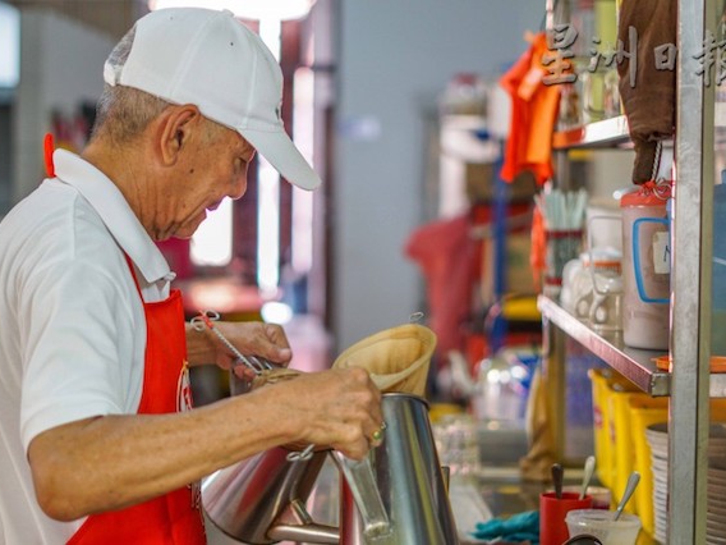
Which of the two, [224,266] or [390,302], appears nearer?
[390,302]

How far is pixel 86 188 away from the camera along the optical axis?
66.1 inches

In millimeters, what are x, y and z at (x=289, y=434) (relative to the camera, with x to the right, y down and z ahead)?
(-92, 203, 1463)

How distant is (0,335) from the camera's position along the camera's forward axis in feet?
5.35

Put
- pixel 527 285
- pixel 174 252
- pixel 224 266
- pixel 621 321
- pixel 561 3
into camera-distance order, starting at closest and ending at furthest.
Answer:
pixel 621 321
pixel 561 3
pixel 527 285
pixel 174 252
pixel 224 266

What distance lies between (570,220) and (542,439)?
64 centimetres

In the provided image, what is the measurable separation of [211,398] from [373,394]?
22.1ft

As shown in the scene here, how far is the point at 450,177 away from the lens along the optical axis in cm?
942

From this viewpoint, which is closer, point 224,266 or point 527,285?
point 527,285

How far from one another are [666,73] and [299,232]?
14.5 m

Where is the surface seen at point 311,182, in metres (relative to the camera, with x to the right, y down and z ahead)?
(-0.08, -0.14, 1.80)

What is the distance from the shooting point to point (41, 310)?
145cm

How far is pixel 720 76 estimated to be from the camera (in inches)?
67.2

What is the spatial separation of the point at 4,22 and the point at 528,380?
6355mm

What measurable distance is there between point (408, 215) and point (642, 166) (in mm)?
8277

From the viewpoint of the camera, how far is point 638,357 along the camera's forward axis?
1.92 metres

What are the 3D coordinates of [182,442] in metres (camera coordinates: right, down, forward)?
(-0.22, 0.20, 1.41)

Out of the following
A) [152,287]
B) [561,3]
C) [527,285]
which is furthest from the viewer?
[527,285]

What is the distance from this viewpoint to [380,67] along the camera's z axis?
33.5ft

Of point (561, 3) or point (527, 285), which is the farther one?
point (527, 285)

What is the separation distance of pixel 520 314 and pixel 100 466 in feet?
17.8

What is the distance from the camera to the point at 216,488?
6.74 feet

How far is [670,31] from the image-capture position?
5.73 ft
